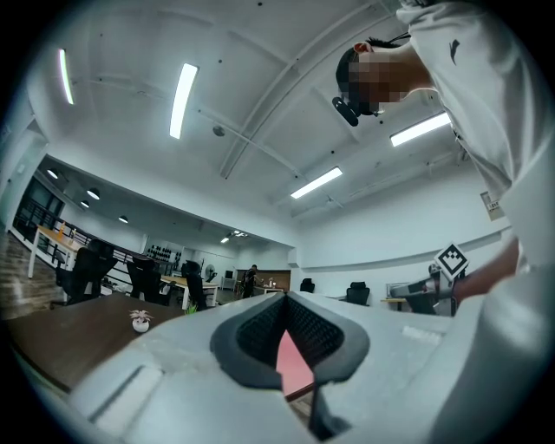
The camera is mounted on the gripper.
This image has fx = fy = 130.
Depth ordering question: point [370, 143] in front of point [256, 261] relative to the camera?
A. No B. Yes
B
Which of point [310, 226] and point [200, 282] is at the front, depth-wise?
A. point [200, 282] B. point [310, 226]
A
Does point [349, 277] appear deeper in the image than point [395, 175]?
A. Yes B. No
A
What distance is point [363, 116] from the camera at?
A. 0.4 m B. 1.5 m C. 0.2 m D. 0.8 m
B
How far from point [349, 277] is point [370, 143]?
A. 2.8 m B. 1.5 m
A
